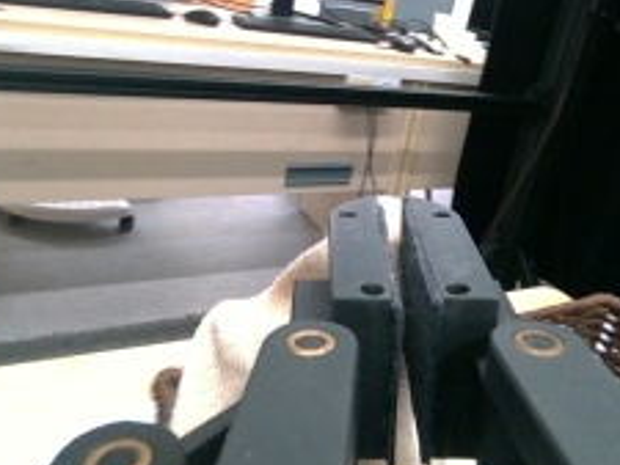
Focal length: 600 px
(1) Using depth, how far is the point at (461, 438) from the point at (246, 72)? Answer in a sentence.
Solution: The real-world distance between the point at (461, 438) and the point at (246, 72) is approximately 1.43 metres.
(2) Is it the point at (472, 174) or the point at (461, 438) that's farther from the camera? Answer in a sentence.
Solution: Ranking the point at (472, 174) and the point at (461, 438) by depth, the farther comes out as the point at (472, 174).
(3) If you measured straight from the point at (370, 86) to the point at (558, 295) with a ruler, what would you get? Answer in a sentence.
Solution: distance from the point at (370, 86) to the point at (558, 295) is roughly 0.86 metres
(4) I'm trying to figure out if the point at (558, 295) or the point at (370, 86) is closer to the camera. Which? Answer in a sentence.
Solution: The nearer to the camera, of the point at (558, 295) and the point at (370, 86), is the point at (558, 295).
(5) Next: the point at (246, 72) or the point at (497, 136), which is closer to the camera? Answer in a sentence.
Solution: In the depth comparison of the point at (246, 72) and the point at (497, 136), the closer one is the point at (246, 72).
